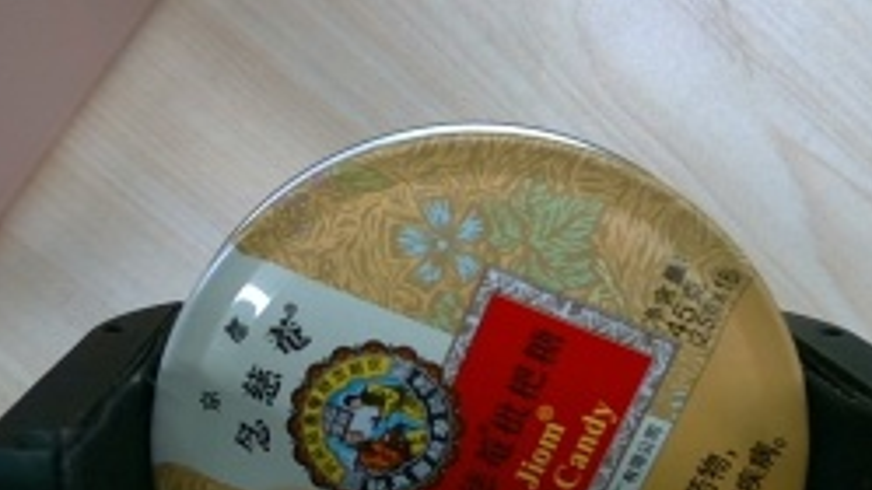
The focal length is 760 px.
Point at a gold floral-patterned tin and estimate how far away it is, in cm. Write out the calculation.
Pixel: (481, 442)
Edges: (155, 421), (803, 421)
Size in pixels = 803 − 155 = 648 px
Physical size ≈ 6.1 cm
Depth = focal length × physical size / size in pixels = 760 × 6.1 / 648 = 7.2 cm
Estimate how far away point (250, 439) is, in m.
0.07
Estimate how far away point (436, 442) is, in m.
0.07
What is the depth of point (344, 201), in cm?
6.7
